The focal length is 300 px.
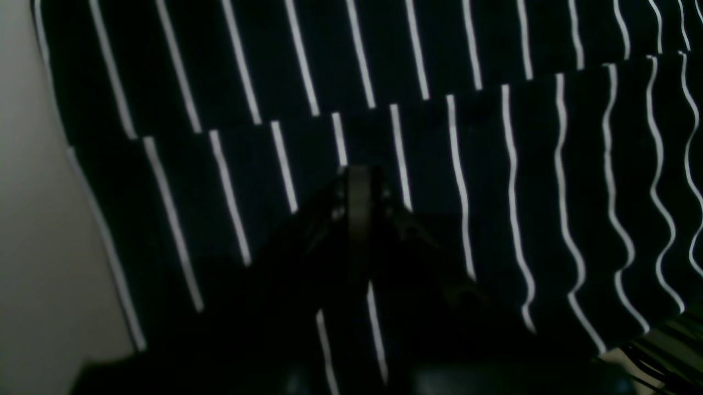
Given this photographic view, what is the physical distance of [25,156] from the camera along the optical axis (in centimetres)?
12.7

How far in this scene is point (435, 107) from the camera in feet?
0.499

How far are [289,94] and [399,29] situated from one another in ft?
0.200

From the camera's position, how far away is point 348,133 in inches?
5.67

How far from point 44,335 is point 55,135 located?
0.095m

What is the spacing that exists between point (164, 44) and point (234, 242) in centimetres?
9.2

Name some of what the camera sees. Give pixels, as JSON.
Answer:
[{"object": "t-shirt", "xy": [495, 164]}]

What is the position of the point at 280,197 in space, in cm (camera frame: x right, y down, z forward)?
(-3.7, -0.2, 14.2)

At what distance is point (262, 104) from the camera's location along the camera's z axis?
13.6cm

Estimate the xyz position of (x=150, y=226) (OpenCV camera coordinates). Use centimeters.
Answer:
(-9.6, 1.2, 13.8)

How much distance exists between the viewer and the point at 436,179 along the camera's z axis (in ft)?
0.523

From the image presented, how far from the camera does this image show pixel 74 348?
140 millimetres

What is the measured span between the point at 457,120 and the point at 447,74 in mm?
24

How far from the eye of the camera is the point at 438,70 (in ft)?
0.494

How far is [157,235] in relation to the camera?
5.46 inches
